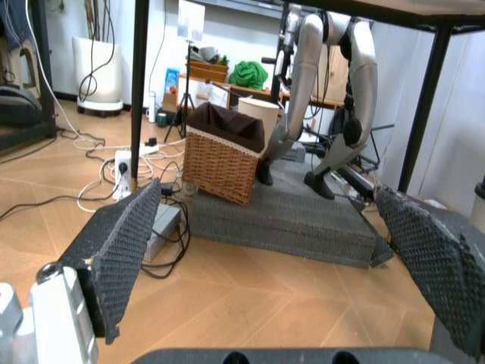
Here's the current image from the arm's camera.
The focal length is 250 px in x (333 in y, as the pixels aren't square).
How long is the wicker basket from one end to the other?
around 29.1 centimeters
